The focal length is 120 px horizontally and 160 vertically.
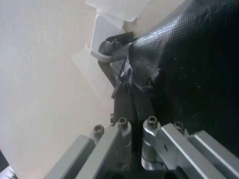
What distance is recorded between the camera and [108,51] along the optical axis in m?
0.132

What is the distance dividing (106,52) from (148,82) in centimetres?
5.2

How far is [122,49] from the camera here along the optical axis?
13.2cm

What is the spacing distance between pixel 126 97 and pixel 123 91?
0.010 m

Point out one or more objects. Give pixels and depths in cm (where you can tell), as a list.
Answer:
- trash bag (184, 67)
- small white hook (100, 55): 13.1 cm

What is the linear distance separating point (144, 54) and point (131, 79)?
0.080ft

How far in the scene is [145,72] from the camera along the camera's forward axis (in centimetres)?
12.5

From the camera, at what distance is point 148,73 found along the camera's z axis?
124 mm

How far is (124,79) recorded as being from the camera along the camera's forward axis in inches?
5.29

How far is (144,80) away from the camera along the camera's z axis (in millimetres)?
127

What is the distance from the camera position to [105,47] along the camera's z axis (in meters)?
0.132

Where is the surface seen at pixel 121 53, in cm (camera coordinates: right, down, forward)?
(0.2, -2.9, 13.2)

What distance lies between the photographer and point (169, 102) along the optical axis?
0.399 feet

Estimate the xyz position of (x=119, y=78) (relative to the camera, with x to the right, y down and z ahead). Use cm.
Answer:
(0.0, -0.9, 13.6)
